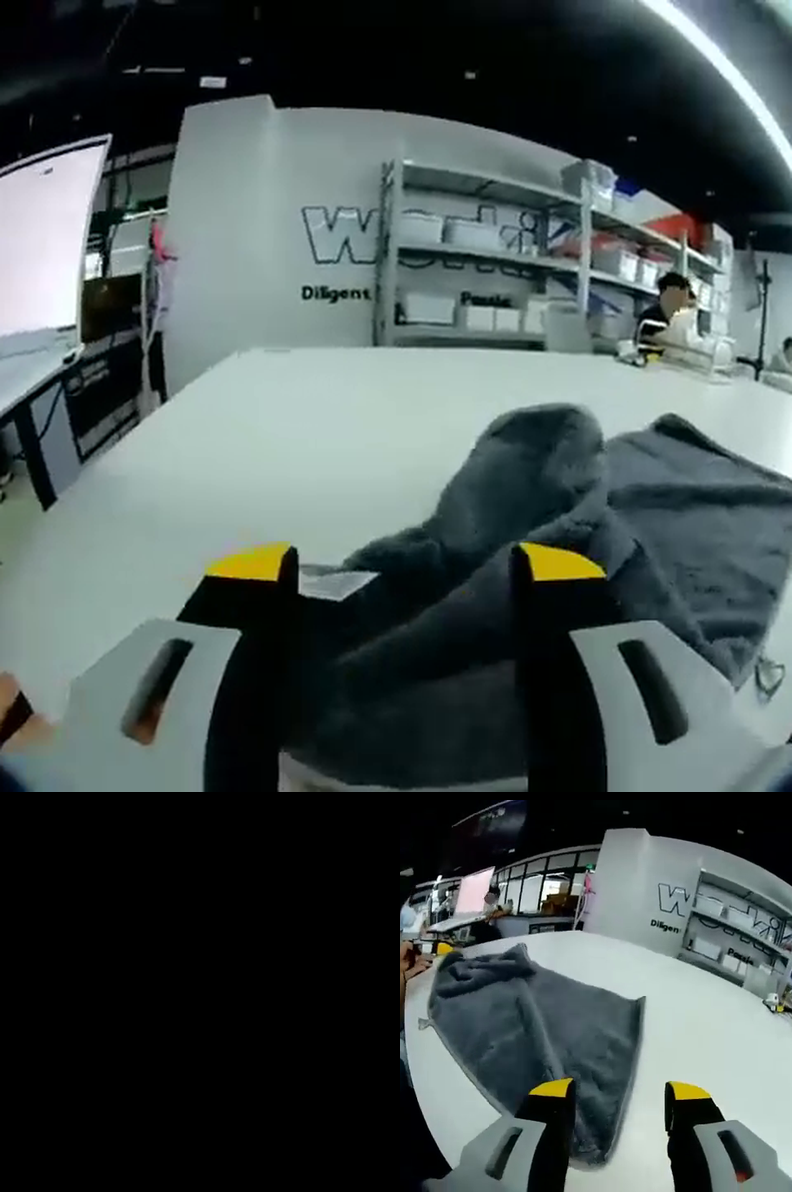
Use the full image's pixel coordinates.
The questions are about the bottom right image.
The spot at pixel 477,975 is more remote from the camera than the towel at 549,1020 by five centimetres.
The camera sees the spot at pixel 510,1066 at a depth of eighteen centimetres.
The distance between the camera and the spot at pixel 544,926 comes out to two hundred thirty-eight centimetres.
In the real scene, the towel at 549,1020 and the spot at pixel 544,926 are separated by two hundred forty-seven centimetres, point to point.
